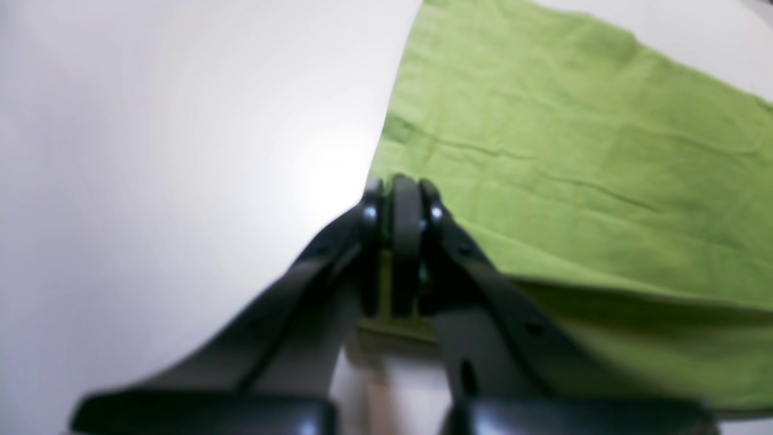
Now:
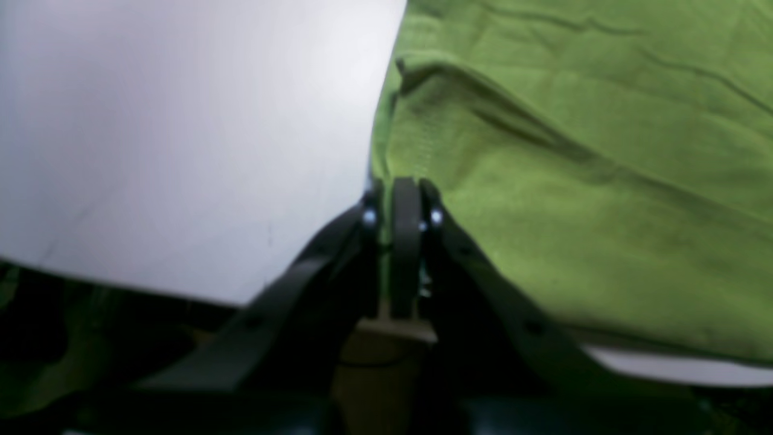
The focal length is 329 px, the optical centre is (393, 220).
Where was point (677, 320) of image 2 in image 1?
out of view
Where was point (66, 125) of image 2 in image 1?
out of view
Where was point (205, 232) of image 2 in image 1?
out of view
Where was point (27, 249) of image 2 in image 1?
out of view
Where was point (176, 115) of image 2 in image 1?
out of view
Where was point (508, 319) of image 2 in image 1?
on the gripper
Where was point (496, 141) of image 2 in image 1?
out of view
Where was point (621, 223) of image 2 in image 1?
out of view
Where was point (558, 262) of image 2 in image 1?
out of view
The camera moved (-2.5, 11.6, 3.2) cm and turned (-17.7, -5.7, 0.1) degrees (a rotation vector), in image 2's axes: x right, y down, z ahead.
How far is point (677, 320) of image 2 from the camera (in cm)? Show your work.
Same point in image 1: out of view, so can't triangulate
Estimated depth ≈ 14.1 cm
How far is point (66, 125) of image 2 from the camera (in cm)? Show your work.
Same point in image 1: out of view, so can't triangulate
Estimated depth ≈ 14.2 cm
